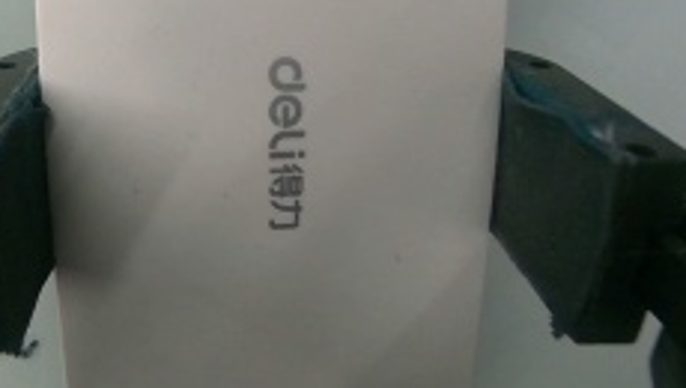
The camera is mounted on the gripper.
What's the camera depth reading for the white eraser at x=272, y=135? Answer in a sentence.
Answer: I'd say 9.5 cm.
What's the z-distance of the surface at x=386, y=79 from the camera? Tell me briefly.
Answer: Maybe 9.6 cm.
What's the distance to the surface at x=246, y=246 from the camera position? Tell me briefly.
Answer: 9.9 cm or so.
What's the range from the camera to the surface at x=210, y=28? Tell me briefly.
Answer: Approximately 8.9 cm.
